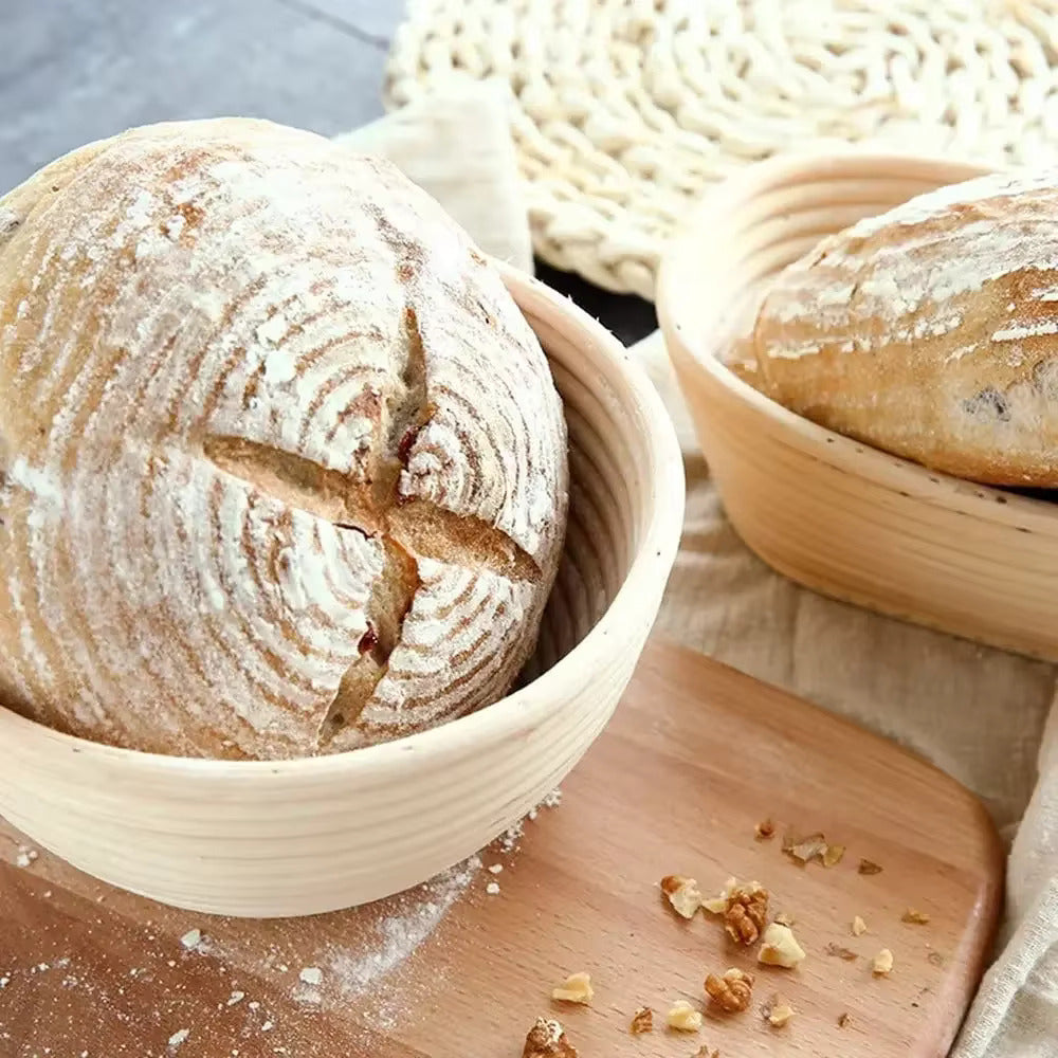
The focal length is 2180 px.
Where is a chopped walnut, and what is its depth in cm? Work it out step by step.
Position in the image: (746, 912)
Edges: (740, 943), (752, 881)
Size in pixels = √((752 − 740)² + (943 − 881)²) = 63 px
True size ≈ 1.8 cm
Distance = focal length × true size / size in pixels = 2180 × 1.8 / 63 = 62.3 cm
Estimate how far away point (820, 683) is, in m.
0.723
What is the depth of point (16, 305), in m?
0.560
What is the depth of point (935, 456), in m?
0.670
